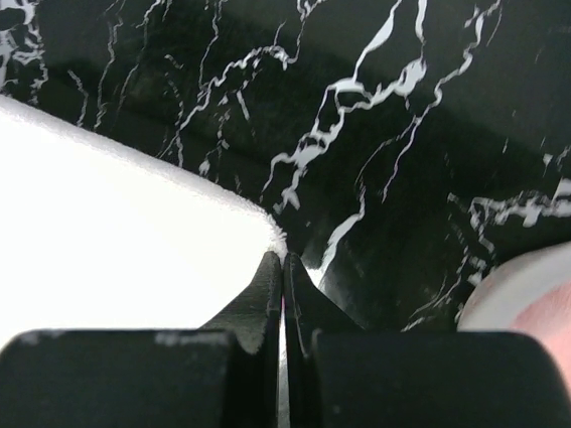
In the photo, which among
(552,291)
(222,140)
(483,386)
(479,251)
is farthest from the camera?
(222,140)

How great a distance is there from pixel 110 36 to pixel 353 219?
0.191m

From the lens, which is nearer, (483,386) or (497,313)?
(483,386)

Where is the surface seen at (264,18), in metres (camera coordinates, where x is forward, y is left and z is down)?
(0.229, 0.012, -0.114)

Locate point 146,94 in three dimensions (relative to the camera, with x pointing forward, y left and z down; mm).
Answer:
(247, 88, -76)

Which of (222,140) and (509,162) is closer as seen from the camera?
(509,162)

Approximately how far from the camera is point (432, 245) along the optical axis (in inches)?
8.82

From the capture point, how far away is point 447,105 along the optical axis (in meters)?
0.215

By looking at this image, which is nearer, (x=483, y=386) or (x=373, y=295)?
(x=483, y=386)

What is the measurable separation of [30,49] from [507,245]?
1.055 ft

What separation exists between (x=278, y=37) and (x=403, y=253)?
0.145 m

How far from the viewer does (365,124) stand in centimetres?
22.4

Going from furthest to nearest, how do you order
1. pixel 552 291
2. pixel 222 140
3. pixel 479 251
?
pixel 222 140 → pixel 479 251 → pixel 552 291

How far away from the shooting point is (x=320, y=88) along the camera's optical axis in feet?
0.744

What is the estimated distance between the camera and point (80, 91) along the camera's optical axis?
0.840 ft

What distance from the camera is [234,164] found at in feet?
0.792

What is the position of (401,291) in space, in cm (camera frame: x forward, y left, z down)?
(23.0, -6.8, 4.5)

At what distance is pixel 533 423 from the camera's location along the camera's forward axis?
0.029 m

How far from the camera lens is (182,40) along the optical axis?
0.785ft

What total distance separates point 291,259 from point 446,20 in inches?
6.50

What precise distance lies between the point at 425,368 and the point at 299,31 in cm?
22.7

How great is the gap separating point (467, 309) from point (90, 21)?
28.9 cm

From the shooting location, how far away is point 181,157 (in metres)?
0.247
